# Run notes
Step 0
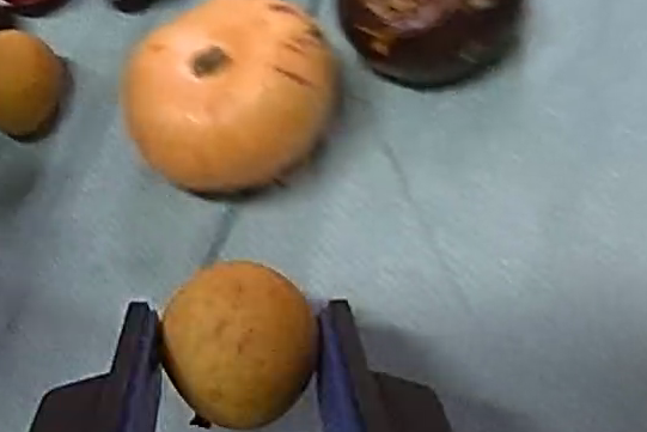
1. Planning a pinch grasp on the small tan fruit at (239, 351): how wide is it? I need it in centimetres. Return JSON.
{"value_cm": 2.4}
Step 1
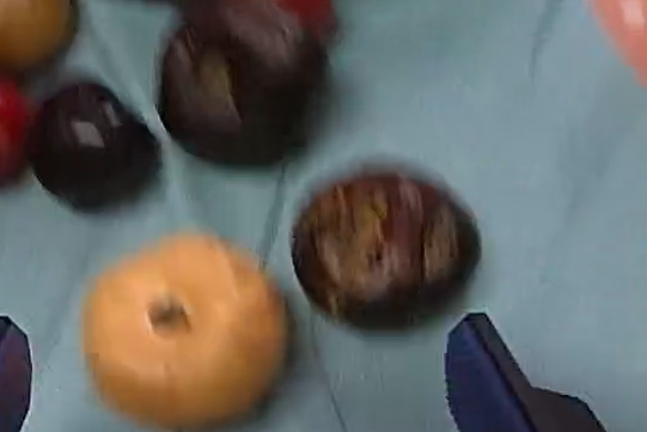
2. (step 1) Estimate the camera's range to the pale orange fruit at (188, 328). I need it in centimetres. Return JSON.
{"value_cm": 14.8}
